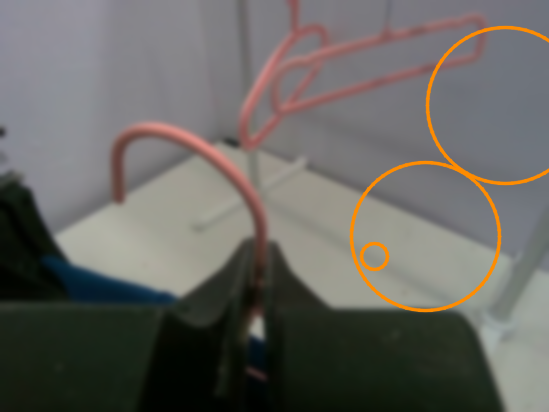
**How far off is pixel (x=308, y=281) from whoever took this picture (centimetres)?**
66.8

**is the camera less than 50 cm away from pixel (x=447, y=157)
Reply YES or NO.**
NO.

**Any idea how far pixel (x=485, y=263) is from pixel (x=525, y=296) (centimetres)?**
8.8

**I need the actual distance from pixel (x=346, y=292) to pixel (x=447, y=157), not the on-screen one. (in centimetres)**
34.5

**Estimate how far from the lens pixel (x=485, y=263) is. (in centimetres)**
68.0

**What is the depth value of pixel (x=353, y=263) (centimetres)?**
69.7

